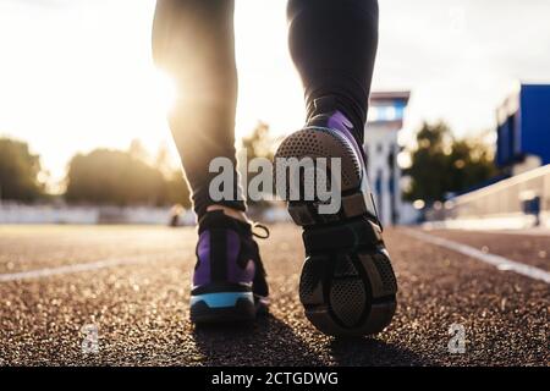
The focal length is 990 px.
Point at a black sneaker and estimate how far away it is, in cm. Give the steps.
Position in the image: (341, 235)
Edges: (317, 100), (358, 335)
Apparent span = √((358 - 317)² + (335 - 100)²) = 239 px
Actual span ≈ 26.0 cm
Depth = focal length · actual span / apparent span = 990 · 26.0 / 239 = 107.7 cm
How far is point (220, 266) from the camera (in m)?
1.242
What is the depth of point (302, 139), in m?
1.085
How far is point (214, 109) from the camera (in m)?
1.293
